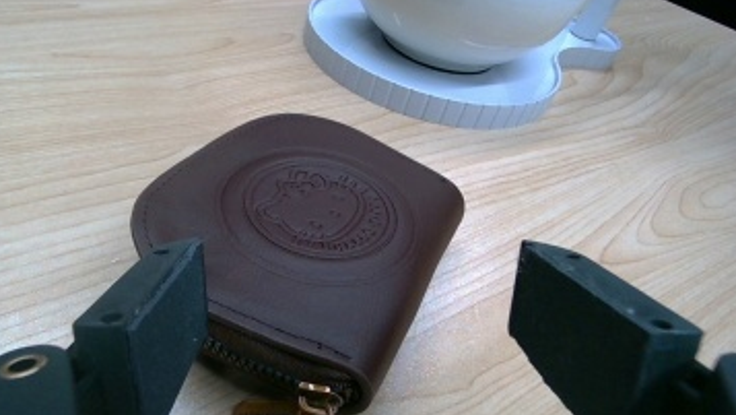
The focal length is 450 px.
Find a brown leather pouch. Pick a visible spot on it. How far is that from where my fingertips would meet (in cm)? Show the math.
Where the fingertips would meet: at (353, 271), depth ≈ 11.4 cm
Brown leather pouch: at (322, 217), depth ≈ 13.9 cm
Forward = object depth - fingertip depth = 13.9 - 11.4 = 2.5 cm
Right of the fingertips ≈ -0.7 cm
Down from the fingertips ≈ -1.5 cm
Total distance = sqrt(forward^2 + right^2 + down^2) = sqrt(2.5^2 + (-0.7)^2 + (-1.5)^2) = 3.0 cm
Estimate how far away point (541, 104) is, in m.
0.262
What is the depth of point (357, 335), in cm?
11.2
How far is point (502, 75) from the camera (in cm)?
27.3
